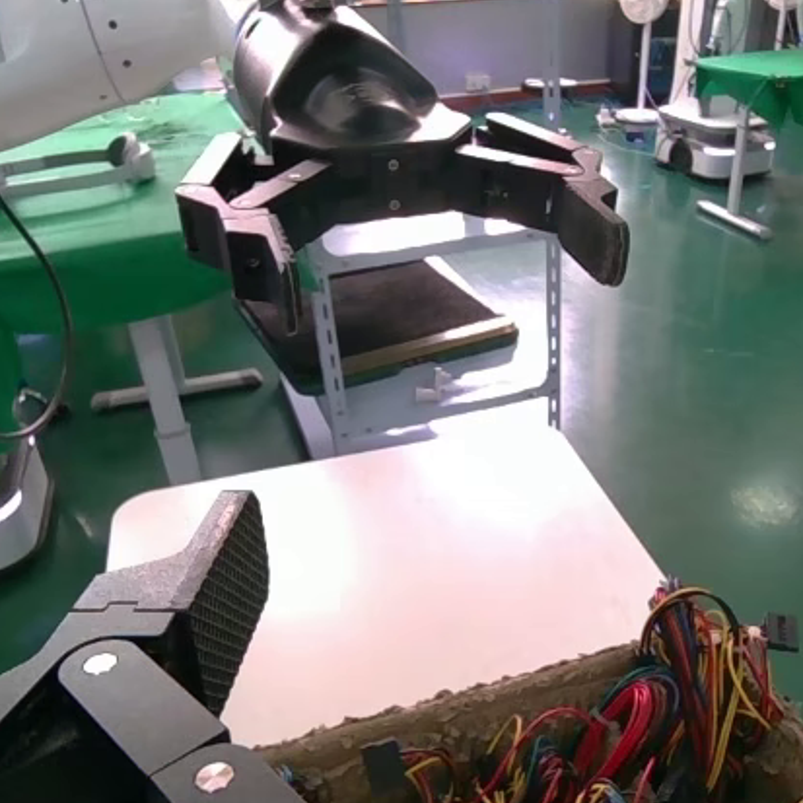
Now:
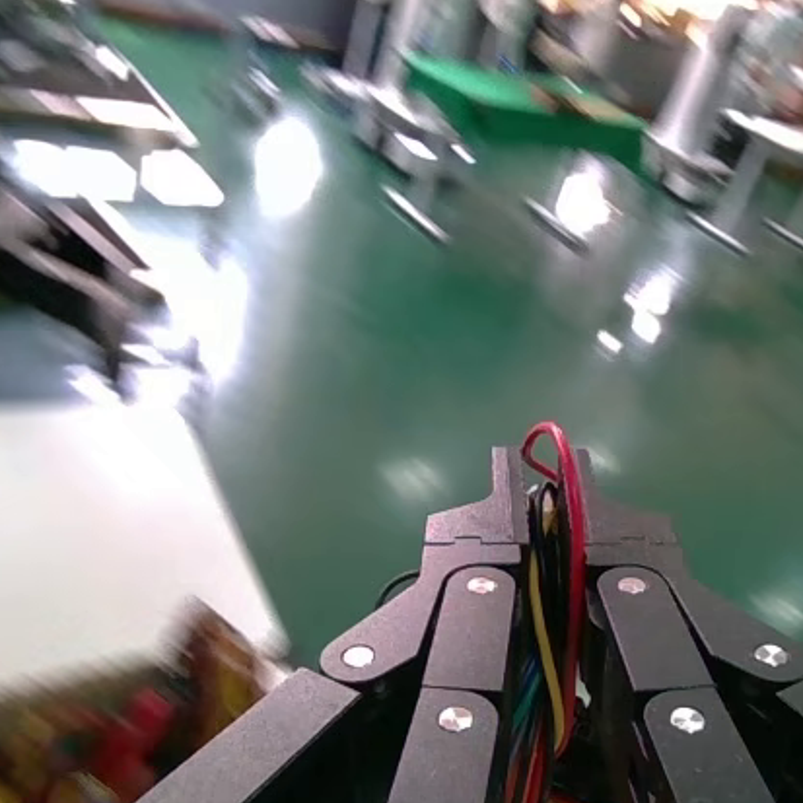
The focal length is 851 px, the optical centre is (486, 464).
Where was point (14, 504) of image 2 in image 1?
[424, 534]
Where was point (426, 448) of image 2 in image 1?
[786, 454]
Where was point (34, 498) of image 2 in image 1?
[439, 527]
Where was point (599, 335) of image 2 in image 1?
out of view
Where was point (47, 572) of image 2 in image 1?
[465, 595]
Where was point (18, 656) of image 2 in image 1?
[454, 677]
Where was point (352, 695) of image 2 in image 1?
on the gripper
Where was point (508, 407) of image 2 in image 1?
out of view
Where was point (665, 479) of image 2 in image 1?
out of view
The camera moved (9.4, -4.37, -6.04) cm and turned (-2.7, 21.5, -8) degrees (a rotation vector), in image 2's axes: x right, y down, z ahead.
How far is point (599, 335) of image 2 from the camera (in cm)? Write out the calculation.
In image 1: out of view, so can't triangulate
Depth ≈ 297.3 cm
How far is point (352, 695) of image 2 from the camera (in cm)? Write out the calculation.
In image 1: it moves with the camera, so can't triangulate
Depth ≈ 9.2 cm
